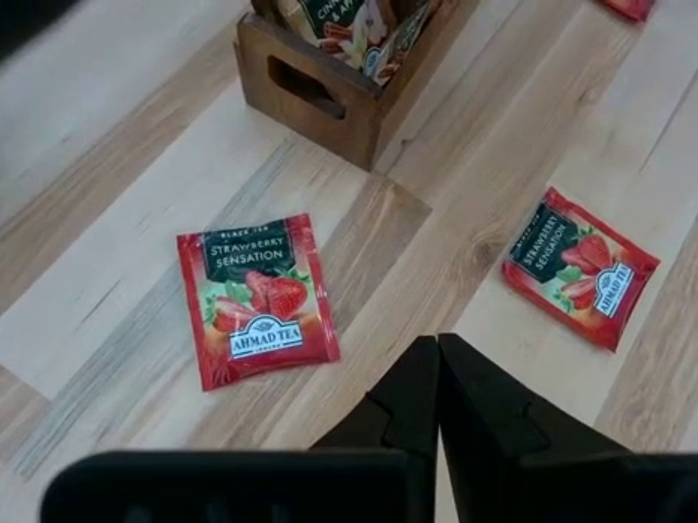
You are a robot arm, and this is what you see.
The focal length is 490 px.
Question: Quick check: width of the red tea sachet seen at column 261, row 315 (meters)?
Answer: 0.063 m or so.

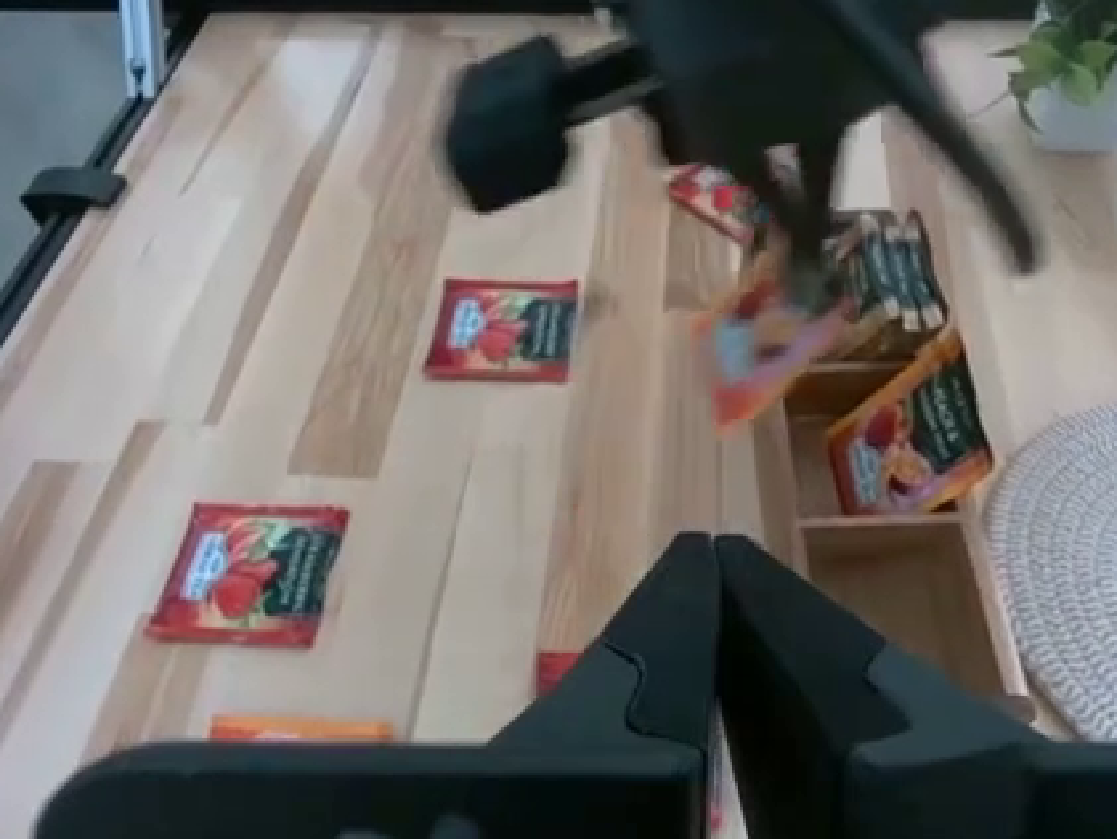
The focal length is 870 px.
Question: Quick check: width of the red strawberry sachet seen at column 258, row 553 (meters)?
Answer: 0.071 m or so.

